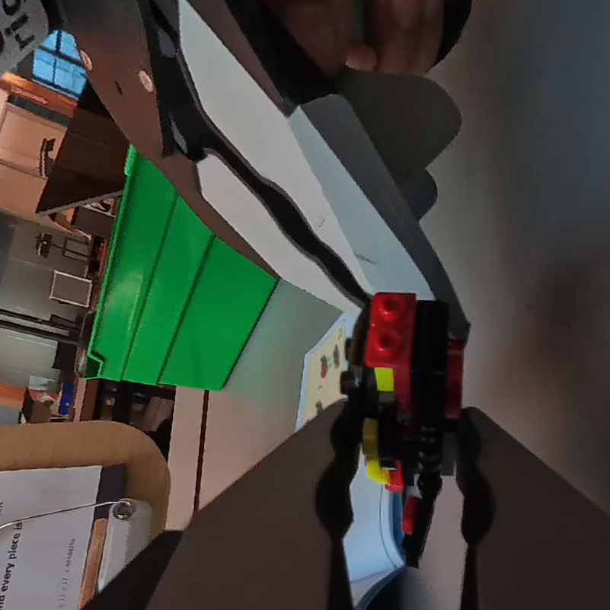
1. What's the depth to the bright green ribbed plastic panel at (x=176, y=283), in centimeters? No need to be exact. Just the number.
45
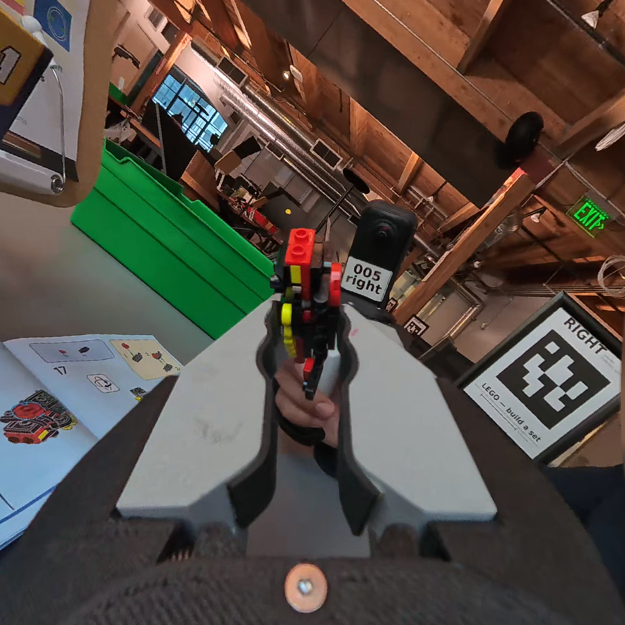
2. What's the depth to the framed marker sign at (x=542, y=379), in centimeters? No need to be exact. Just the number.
75
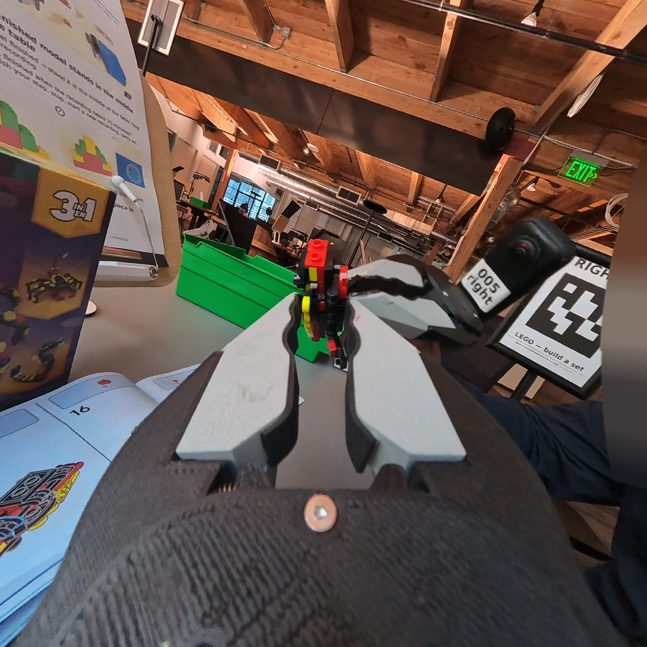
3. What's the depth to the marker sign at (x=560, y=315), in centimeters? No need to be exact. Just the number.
67
